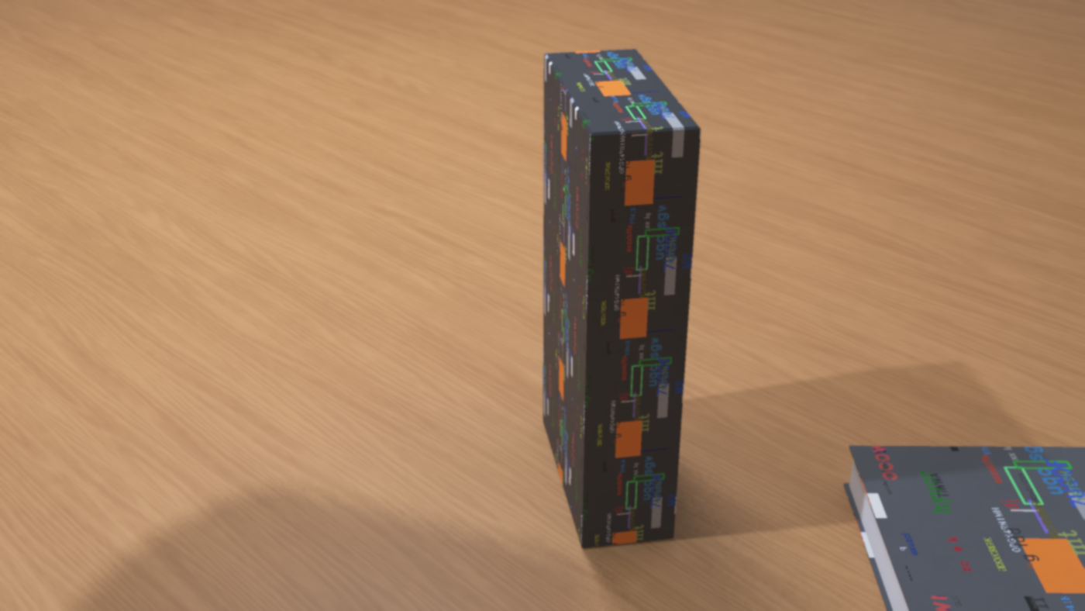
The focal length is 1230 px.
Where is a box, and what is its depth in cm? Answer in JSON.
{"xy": [616, 289], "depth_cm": 43.0}
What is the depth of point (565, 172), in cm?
45.3
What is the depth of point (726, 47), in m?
1.082
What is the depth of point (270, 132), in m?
0.892
